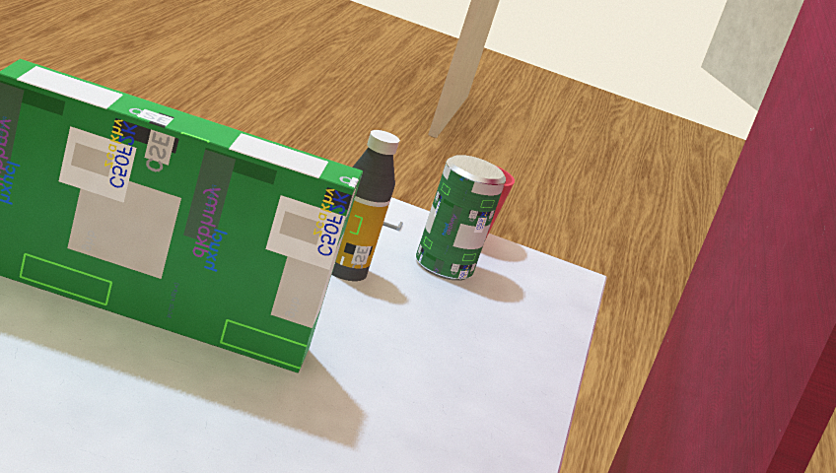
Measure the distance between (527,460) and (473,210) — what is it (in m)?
0.342

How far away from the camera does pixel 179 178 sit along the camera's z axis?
3.806 ft

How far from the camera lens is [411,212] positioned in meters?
1.633

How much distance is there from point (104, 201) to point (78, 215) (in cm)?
2.8

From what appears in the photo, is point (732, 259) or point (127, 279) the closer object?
point (127, 279)

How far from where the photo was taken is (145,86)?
432.3 centimetres

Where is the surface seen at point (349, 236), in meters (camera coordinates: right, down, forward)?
(-0.069, 0.001, 1.395)

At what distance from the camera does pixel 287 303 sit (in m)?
1.190

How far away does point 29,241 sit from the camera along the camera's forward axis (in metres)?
1.198

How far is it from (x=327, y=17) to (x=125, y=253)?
15.072 ft

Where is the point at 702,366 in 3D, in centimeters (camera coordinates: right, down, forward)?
(25.4, 11.6, 123.9)

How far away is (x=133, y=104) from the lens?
3.839 feet

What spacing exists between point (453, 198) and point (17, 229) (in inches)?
18.21

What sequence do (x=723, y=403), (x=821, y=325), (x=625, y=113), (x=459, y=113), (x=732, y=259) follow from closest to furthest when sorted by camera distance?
(x=821, y=325) → (x=723, y=403) → (x=732, y=259) → (x=459, y=113) → (x=625, y=113)

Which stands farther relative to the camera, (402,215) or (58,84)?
(402,215)

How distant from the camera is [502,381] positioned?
4.307 ft

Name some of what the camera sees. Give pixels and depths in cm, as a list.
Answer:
- bottle (368, 207): 138.1 cm

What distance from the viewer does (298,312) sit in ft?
3.910
